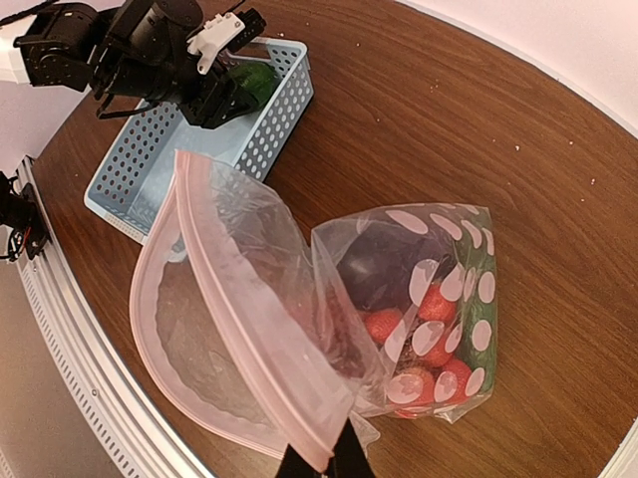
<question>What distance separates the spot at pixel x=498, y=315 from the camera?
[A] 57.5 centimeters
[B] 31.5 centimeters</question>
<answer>B</answer>
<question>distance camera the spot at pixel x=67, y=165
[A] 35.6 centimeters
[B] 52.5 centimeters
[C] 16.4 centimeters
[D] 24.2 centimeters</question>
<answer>B</answer>
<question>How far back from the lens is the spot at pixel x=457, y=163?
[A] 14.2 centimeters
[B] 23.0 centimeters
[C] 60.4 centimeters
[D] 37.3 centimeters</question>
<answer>D</answer>
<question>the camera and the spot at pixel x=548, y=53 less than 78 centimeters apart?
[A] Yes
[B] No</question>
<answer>A</answer>
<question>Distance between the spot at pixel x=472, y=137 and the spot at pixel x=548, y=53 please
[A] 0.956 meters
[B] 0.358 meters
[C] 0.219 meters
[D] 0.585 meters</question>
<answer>C</answer>
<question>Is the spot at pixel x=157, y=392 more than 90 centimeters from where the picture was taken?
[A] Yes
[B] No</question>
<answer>B</answer>
